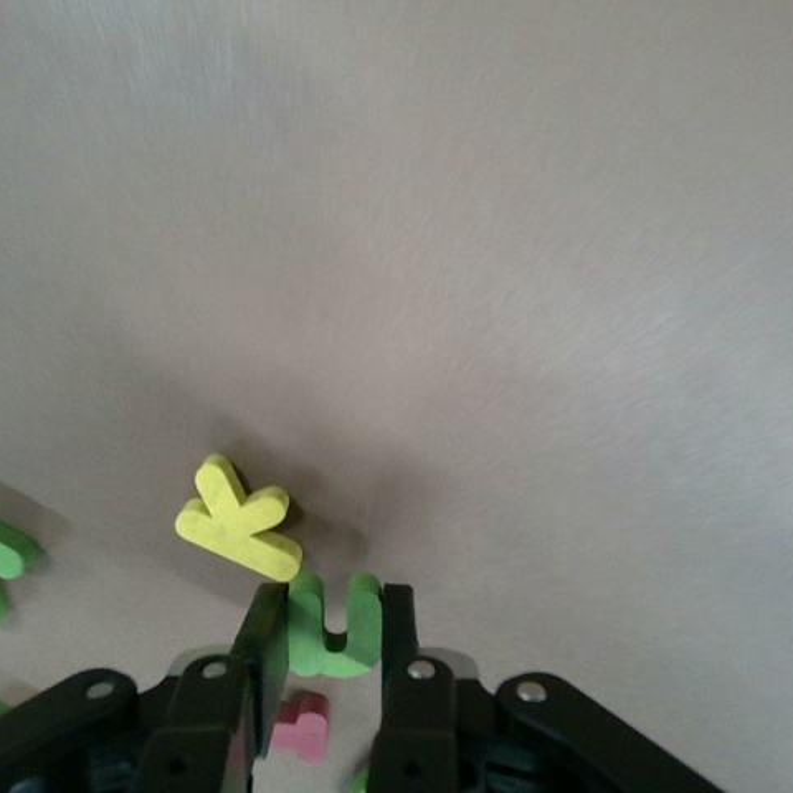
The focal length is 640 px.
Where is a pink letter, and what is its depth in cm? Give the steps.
Location: (299, 722)
Endpoints: (298, 755), (306, 693)
Size in pixels = sqrt((306 - 298)**2 + (755 - 693)**2) = 63 px
Actual size ~ 1.6 cm
Distance from the camera = focal length * actual size / size in pixels = 640 * 1.6 / 63 = 16.3 cm
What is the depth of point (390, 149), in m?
0.147
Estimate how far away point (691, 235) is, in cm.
15.1
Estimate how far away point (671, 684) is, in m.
0.181
